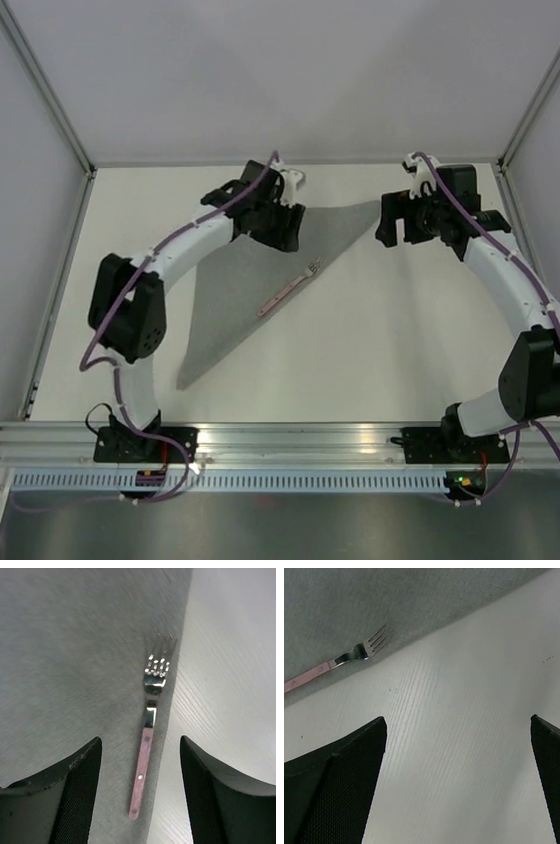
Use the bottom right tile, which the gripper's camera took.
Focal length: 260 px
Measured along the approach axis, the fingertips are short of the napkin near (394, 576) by 244 mm.
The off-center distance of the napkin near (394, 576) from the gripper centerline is 82 mm to the left.
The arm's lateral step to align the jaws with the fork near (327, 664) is 175 mm to the left.
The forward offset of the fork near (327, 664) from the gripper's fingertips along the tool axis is 168 mm.
